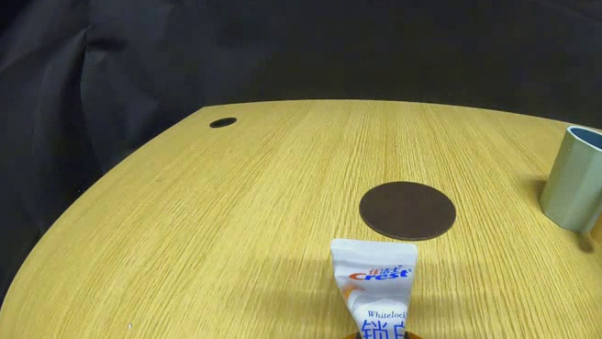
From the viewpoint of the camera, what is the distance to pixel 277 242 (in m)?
0.251

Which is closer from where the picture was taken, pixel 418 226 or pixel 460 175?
pixel 418 226

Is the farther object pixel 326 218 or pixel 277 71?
pixel 277 71

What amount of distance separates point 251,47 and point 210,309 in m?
0.539

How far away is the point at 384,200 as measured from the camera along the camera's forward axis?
0.938ft

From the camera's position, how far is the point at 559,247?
0.615ft

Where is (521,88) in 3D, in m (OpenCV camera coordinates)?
(0.435, -0.217, 0.466)

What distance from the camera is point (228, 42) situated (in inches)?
21.95

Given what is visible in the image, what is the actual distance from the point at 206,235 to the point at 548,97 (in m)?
0.695

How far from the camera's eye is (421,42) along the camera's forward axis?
0.474 m

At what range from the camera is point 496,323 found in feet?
0.466

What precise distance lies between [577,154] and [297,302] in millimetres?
286

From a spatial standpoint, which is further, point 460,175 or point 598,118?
point 598,118

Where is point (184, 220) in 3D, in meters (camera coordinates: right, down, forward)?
(-0.127, 0.056, 0.295)

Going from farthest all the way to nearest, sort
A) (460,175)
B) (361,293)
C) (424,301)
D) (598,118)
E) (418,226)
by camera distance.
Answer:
(598,118) > (460,175) > (418,226) > (424,301) > (361,293)

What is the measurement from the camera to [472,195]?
278 mm

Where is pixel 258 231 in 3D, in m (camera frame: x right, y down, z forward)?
(-0.041, 0.063, 0.268)

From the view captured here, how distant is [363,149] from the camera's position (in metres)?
0.393

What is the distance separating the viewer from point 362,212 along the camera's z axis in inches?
10.74

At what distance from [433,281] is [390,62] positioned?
1.563 ft

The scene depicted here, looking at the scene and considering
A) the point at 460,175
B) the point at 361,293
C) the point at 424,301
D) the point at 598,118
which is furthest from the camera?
the point at 598,118

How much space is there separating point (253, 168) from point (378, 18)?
37.5cm

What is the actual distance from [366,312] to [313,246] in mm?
114
